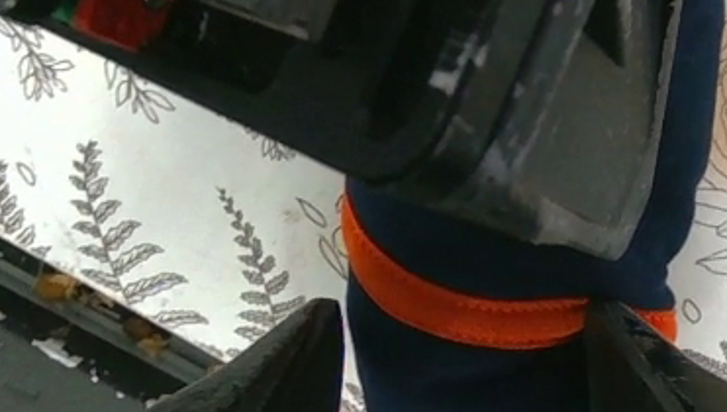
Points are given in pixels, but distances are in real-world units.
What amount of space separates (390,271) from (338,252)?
0.05 metres

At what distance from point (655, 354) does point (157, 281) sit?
0.366 ft

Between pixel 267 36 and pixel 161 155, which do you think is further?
pixel 161 155

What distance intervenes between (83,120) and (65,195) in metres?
0.02

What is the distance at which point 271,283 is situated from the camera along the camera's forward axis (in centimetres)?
18.1

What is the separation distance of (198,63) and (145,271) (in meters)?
0.13

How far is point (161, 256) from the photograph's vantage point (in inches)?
7.23

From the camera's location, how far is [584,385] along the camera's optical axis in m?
0.14

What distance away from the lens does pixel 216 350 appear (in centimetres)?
18.7

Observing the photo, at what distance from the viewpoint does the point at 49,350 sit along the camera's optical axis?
193 millimetres

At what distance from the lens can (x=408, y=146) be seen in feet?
0.17

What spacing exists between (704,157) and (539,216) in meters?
0.07

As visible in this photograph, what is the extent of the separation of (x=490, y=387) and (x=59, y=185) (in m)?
0.10

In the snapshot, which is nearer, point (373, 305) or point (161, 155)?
point (373, 305)

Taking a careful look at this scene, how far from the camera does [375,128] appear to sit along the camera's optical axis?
5.4 cm

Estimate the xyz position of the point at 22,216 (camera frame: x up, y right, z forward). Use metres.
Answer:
(-0.002, -0.070, 0.186)

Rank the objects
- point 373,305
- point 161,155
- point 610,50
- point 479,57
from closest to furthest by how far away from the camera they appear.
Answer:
point 479,57 < point 610,50 < point 373,305 < point 161,155

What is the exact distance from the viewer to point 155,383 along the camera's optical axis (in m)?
0.19

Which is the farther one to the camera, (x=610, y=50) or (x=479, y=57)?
(x=610, y=50)

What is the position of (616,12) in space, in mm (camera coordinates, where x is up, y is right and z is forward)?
(20, 27, 86)

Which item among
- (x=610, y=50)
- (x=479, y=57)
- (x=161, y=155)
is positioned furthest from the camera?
(x=161, y=155)

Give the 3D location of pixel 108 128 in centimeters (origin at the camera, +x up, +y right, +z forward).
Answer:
(1.6, -5.1, 17.8)

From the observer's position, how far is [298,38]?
2.29 inches
